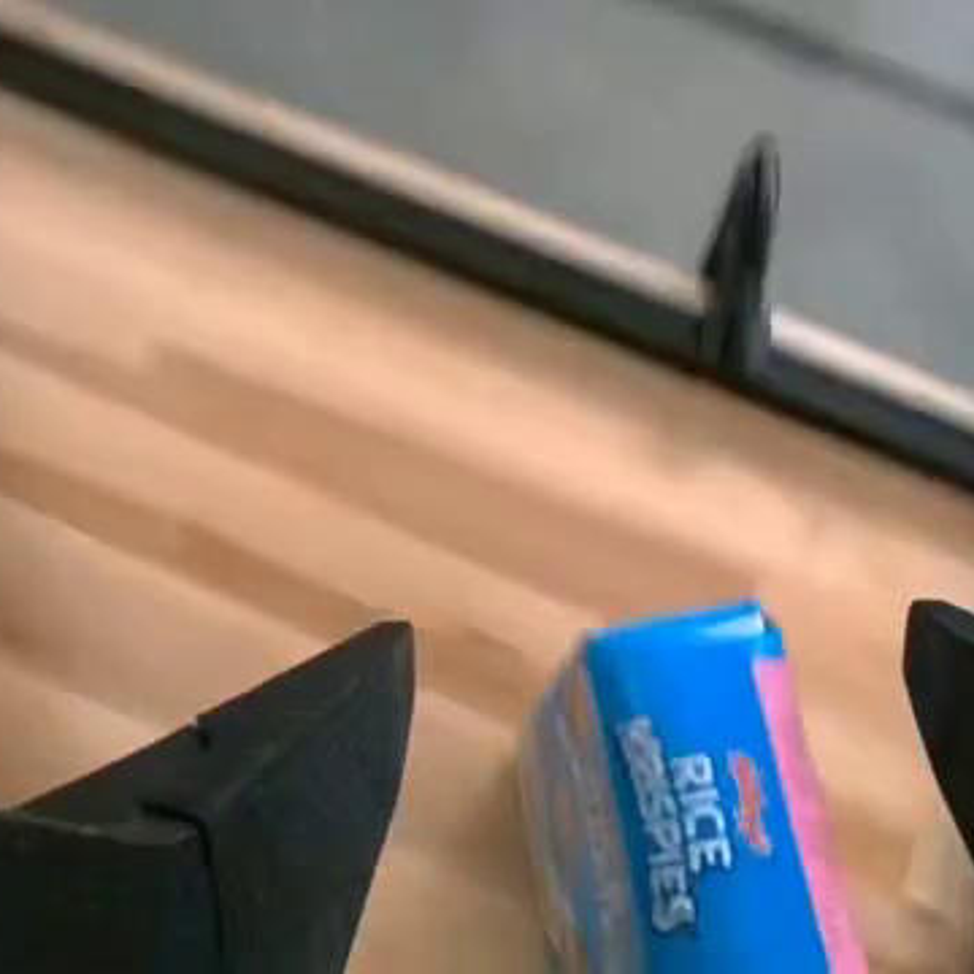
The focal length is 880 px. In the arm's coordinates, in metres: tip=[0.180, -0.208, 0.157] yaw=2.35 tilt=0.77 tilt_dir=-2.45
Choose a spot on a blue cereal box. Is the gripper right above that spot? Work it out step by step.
Blue cereal box: pixel (688, 799)
Where the gripper would land: (617, 701)
Gap right in the image ≈ 0.012 m
Gap up in the image ≈ -0.016 m
Image right, in the arm's axes = (cos(yaw), sin(yaw)) = (cos(2.35), sin(2.35)) = (-0.703, 0.711)
Image up, in the arm's axes = (-sin(yaw), cos(yaw)) = (-0.711, -0.703)
Move = gap right · image right + gap up · image up = 0.012 · (-0.703, 0.711) + (-0.016) · (-0.711, -0.703) = (0.003, 0.020) m
New position = tip + move = (0.180, -0.208) + (0.003, 0.020) = (0.183, -0.188) m
Distance to move = √(0.003² + 0.020²) = 0.02022 m
Lined up (within 0.02 m)? 0.02022 ≥ 0.02, so no
